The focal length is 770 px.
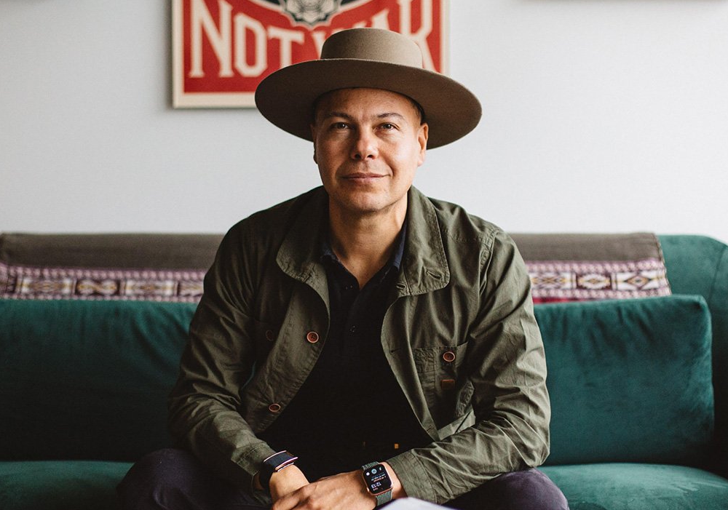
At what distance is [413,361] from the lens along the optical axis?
1488mm

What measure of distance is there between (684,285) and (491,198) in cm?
60

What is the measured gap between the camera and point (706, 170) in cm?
237

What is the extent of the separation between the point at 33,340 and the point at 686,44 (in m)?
2.04

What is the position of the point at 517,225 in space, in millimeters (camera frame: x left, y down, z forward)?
(-471, -89, 2379)

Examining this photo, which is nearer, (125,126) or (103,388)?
(103,388)

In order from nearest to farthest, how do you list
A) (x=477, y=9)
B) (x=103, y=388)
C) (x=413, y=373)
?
1. (x=413, y=373)
2. (x=103, y=388)
3. (x=477, y=9)

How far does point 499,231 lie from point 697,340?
0.64m

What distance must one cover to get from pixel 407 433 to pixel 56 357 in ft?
3.05

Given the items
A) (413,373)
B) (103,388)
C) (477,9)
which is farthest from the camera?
(477,9)

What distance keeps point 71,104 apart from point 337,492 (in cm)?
168

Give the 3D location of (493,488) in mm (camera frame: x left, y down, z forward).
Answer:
(-225, 405, 1323)

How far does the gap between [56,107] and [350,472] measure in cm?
167

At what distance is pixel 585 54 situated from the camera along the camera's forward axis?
2.37 m

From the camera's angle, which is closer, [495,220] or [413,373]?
[413,373]

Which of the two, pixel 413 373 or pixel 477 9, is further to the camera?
pixel 477 9

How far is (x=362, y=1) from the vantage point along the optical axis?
7.72 ft

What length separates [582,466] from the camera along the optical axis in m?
1.80

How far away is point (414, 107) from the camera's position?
63.7 inches

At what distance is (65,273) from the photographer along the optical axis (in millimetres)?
2132

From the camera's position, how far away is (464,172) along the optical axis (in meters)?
2.38

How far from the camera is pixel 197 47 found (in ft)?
7.73

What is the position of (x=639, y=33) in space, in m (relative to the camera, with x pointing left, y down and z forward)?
(-0.83, -0.67, 2.37)
